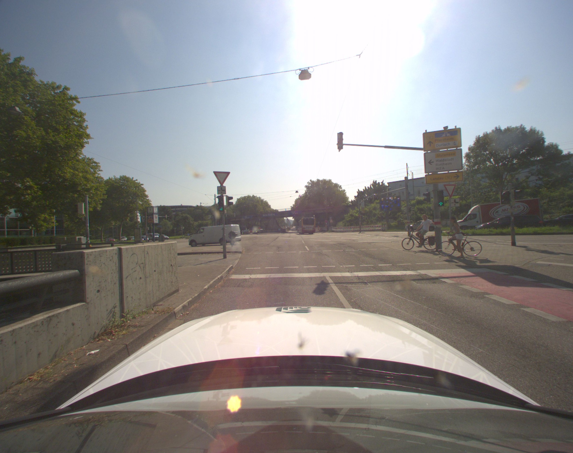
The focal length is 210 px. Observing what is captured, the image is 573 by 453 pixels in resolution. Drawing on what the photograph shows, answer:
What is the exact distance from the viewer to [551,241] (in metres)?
13.0

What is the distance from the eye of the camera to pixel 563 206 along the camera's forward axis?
30.1 metres

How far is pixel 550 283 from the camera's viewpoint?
5.04 meters

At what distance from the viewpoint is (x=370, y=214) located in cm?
4661

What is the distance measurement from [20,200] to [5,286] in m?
16.4

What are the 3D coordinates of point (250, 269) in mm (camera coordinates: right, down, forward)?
(-1453, 1588, 7850)

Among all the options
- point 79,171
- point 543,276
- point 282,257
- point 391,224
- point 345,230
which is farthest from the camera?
point 345,230

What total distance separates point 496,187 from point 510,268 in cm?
3263

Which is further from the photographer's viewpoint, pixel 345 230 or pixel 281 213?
pixel 281 213

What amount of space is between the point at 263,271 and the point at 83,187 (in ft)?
82.2

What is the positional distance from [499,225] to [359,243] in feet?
47.5

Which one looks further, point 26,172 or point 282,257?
point 26,172

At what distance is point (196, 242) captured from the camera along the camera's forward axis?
20668 mm

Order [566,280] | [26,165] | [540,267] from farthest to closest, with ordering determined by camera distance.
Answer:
[26,165] → [540,267] → [566,280]

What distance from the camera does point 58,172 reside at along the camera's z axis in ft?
59.0

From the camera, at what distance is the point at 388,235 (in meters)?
26.3

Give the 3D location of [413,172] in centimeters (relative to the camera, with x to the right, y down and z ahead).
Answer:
(655, -279, 1142)

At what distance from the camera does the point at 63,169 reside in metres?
17.8

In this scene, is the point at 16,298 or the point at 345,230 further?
the point at 345,230

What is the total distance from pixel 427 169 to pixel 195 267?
11641 millimetres

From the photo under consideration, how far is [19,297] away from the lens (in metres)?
5.81

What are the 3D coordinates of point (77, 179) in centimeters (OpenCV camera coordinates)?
(-1817, -387, 1832)

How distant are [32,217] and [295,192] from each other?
1244 inches
